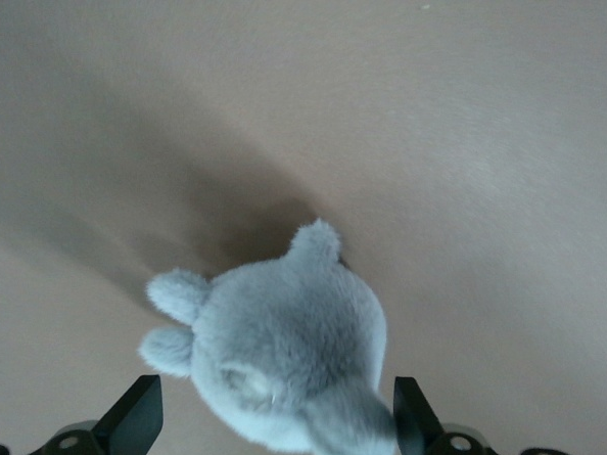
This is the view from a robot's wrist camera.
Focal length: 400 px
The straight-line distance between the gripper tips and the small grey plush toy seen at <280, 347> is 3.5 cm.
